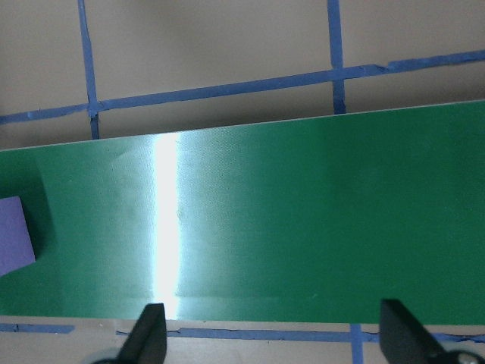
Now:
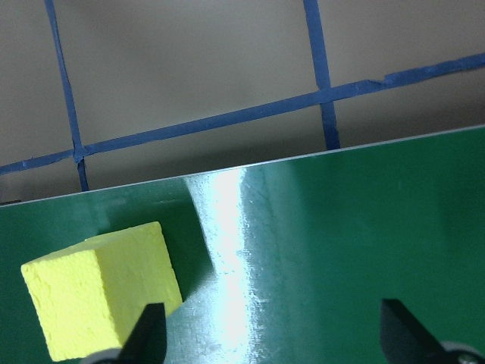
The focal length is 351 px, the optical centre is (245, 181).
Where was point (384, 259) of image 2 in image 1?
[389, 203]
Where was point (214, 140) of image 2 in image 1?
[233, 105]
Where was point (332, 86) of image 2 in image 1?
[344, 66]
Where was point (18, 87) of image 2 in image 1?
[31, 38]
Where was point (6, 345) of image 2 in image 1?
[13, 285]
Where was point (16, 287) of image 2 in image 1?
[32, 228]
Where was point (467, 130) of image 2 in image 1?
[461, 103]
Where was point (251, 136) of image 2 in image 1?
[268, 104]
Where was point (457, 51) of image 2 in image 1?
[446, 48]
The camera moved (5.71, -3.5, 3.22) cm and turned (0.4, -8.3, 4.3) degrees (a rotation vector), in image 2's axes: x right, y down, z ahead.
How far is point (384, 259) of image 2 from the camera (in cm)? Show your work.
Same point in image 1: (389, 203)
Lens distortion: small
Without the rotation = (389, 203) rotated by (-0.4, 8.3, -4.3) degrees = (454, 194)
Disparity in x = 454 - 384 = 70 px
Pixels from centre = 454 - 245 = 209 px
Depth = (focal length · move right - pixels from centre · move ahead) / disparity = (351 · 5.71 - 209 · 3.22) / 70 = (2004.21 - 672.98) / 70 = 1331.23 / 70 = 19.0 cm
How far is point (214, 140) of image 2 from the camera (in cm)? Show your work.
Same point in image 1: (233, 105)
Lens distortion: small
Without the rotation = (233, 105) rotated by (-0.4, 8.3, -4.3) degrees = (278, 106)
Disparity in x = 278 - 214 = 64 px
Pixels from centre = 278 - 245 = 33 px
Depth = (focal length · move right - pixels from centre · move ahead) / disparity = (351 · 5.71 - 33 · 3.22) / 64 = (2004.21 - 106.26) / 64 = 1897.95 / 64 = 29.7 cm
